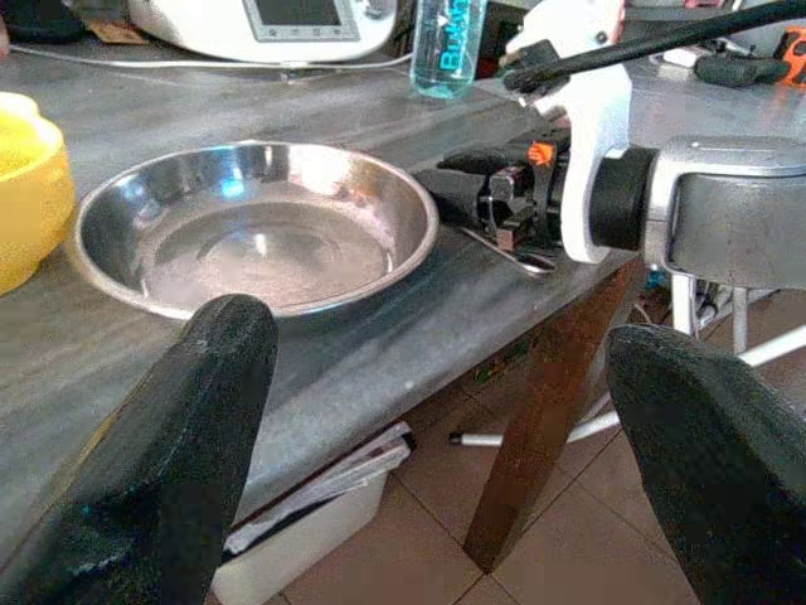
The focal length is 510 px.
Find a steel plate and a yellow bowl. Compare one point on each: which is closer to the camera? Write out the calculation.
Steel plate: at (253, 227), depth: about 27.2 cm
Yellow bowl: at (27, 189), depth: about 19.0 cm
Compare the depths: 19.0 < 27.2
Closer: yellow bowl
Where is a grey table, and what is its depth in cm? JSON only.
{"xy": [377, 340], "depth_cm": 22.2}
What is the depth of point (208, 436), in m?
0.068
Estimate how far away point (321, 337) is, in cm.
21.8
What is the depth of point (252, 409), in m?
0.088
